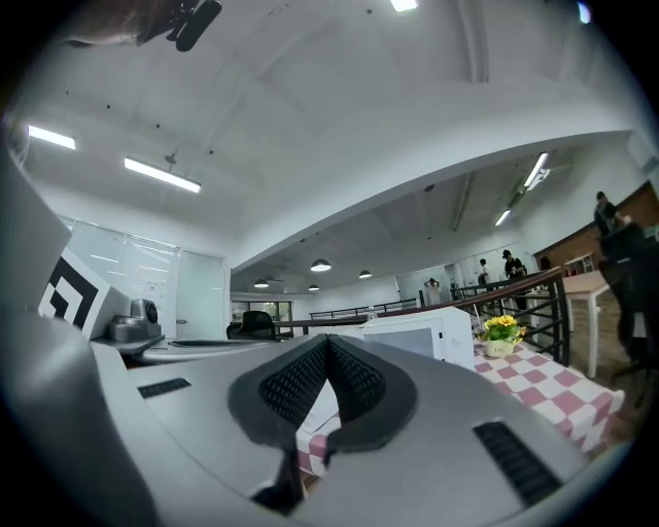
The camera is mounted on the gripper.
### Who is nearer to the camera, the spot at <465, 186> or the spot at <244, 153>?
the spot at <244, 153>

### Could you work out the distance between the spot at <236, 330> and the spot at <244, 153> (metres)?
2.79 m

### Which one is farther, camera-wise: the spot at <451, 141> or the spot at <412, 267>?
the spot at <412, 267>

